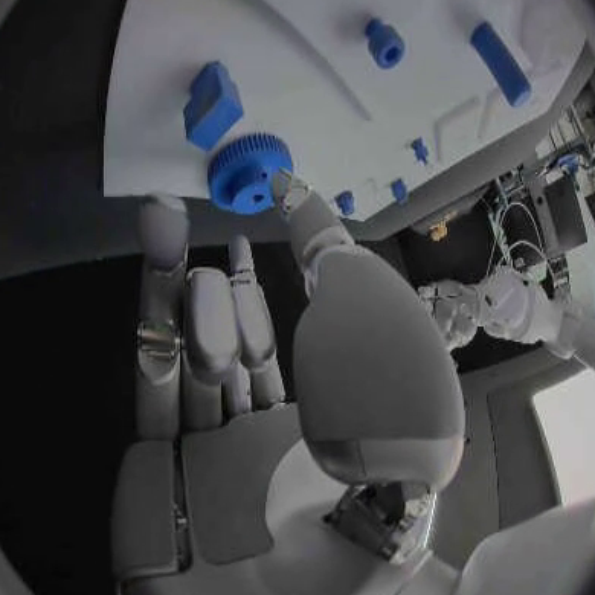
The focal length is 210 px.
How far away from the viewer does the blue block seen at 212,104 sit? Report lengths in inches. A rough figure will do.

2 in.

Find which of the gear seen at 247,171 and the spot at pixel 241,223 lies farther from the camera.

The spot at pixel 241,223.

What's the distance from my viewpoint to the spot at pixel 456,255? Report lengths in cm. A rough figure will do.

206 cm.

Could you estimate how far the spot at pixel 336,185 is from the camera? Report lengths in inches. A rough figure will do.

8 in.

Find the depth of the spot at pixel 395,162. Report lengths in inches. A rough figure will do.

8 in.

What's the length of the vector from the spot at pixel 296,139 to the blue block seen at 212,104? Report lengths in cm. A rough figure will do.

8 cm.

